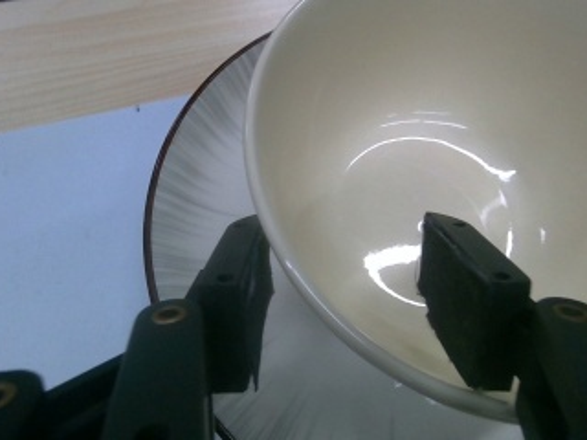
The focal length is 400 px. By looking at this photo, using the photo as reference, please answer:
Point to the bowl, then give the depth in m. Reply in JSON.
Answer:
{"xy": [470, 138], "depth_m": 0.145}

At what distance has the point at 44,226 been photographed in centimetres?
15.0

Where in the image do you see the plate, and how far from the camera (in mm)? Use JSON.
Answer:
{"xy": [195, 211], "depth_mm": 136}

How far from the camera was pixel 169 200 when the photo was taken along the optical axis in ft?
0.423

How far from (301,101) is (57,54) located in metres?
0.174

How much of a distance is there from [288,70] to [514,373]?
0.252 feet

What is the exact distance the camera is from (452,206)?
0.144 meters

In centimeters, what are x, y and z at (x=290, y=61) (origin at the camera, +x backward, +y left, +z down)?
(-9.0, 0.1, -3.6)

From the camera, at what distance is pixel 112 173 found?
0.523 ft

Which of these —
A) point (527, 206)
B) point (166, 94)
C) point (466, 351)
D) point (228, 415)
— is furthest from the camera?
point (166, 94)

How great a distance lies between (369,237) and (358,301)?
25mm

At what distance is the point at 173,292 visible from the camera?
4.66 inches

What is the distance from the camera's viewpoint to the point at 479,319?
70mm

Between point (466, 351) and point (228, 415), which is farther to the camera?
point (228, 415)

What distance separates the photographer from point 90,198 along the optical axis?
0.155m

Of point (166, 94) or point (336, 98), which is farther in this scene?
point (166, 94)

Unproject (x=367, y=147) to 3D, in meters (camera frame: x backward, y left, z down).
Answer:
(-0.140, -0.026, -0.026)

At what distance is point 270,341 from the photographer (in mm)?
131
